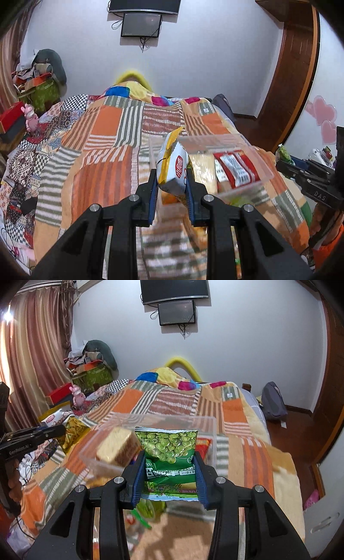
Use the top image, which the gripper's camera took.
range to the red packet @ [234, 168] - 0.261m
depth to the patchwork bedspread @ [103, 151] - 0.390m
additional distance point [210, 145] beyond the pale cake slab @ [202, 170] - 0.110m
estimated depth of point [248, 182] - 0.238m
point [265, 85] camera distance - 1.709m
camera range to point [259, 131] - 1.874m
